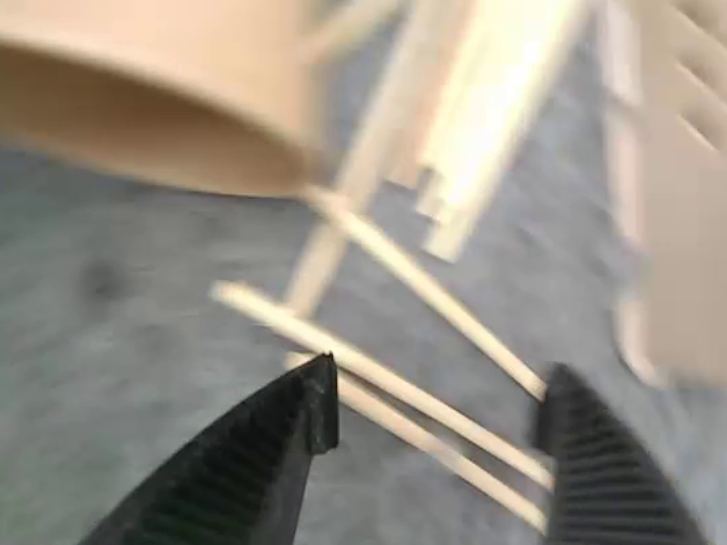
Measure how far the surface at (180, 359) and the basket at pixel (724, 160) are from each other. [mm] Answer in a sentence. It comes to 165 mm.
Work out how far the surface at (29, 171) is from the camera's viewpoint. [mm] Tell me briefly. 146 mm from the camera.
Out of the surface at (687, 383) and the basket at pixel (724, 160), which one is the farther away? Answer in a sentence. The more distant is the surface at (687, 383).
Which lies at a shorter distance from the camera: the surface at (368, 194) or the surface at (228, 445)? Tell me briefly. the surface at (228, 445)
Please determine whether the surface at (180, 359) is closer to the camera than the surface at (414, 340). yes
